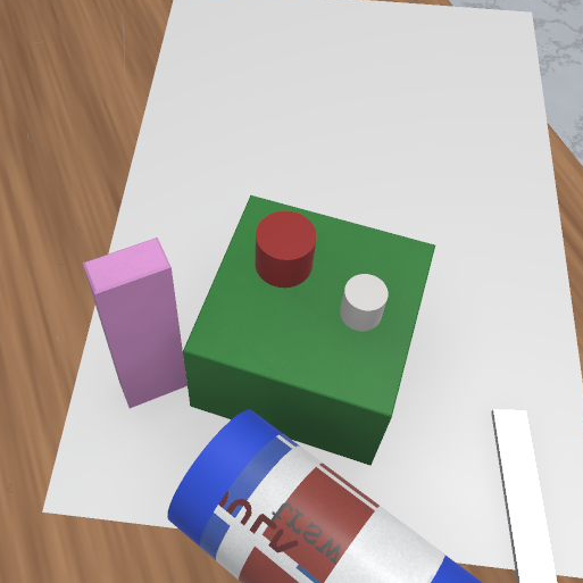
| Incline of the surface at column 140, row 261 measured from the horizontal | 0 degrees |
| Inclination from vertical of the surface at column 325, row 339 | 90 degrees |
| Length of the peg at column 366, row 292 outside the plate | 1.5 cm |
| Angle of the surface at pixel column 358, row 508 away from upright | 55 degrees |
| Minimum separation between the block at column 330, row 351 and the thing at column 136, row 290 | 0.4 cm |
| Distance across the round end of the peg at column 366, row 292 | 1.6 cm |
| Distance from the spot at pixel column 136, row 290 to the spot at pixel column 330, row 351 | 7.5 cm |
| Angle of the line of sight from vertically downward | 32 degrees |
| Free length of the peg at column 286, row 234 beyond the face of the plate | 1.9 cm |
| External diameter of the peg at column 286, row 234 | 2.3 cm |
